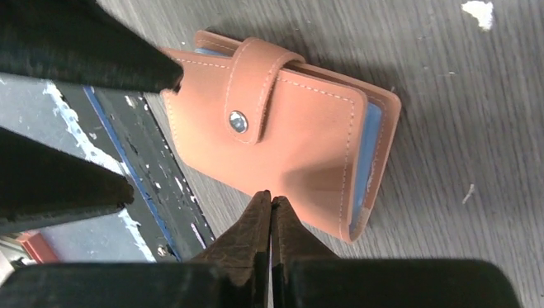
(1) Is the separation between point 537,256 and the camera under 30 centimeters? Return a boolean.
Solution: true
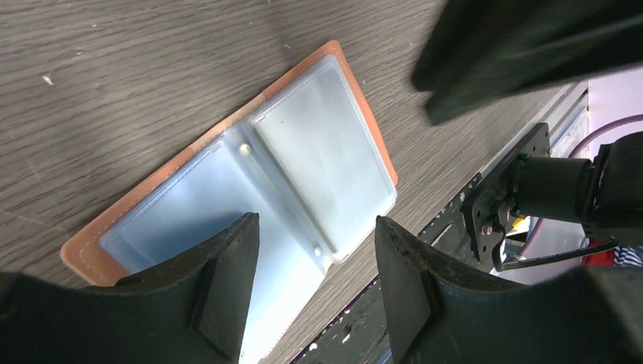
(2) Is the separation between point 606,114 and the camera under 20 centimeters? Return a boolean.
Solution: false
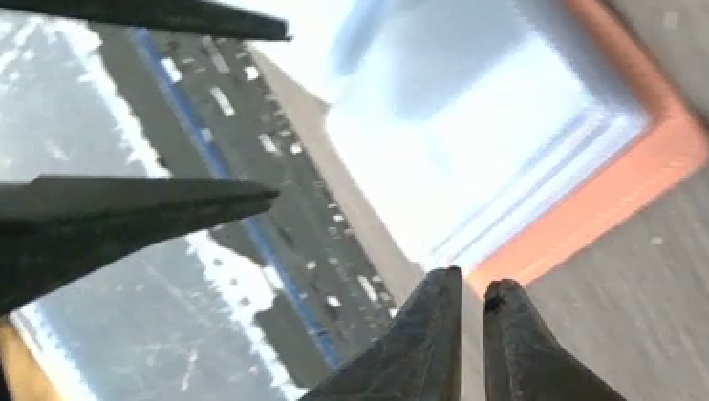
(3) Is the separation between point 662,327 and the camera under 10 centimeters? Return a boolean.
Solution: false
